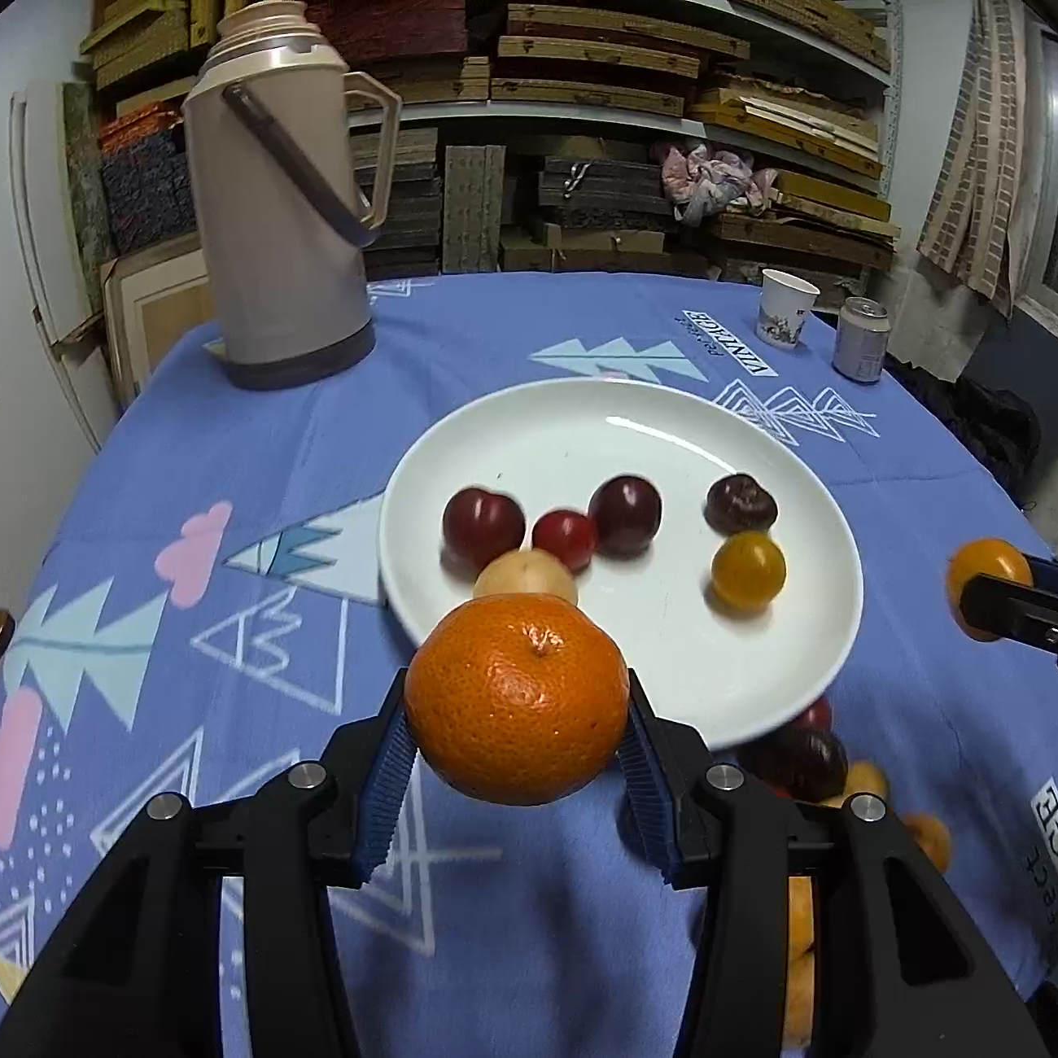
Query: In the camera's image, would moving the paper cup straight to the left head it toward the tangerine at pixel (518,688)?
Result: Yes
Query: If this photo were flipped top-to-bottom, would the tangerine at pixel (518,688) be to the right or left of the paper cup?
Result: Left
Query: Taking the top-left corner as the origin, which would have the minimum y pixel coordinate, the paper cup or the tangerine at pixel (518,688)?
Result: The paper cup
Query: To focus on the tangerine at pixel (518,688) instead of the paper cup, should a photographer set the lens farther or nearer?
Result: Nearer
Query: Would a stick that only spans the distance from the camera to the paper cup be long enough to touch the tangerine at pixel (518,688) from the camera?
Result: Yes
